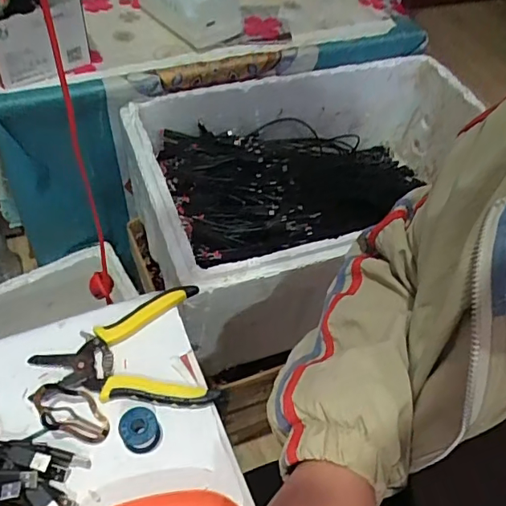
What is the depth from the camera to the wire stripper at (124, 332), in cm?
47.7
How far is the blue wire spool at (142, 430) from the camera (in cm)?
42.5
